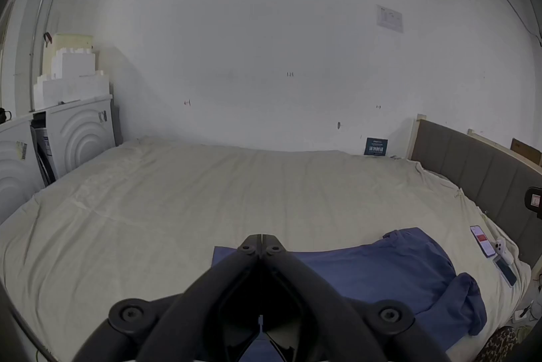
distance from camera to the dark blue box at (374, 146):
1.154m.
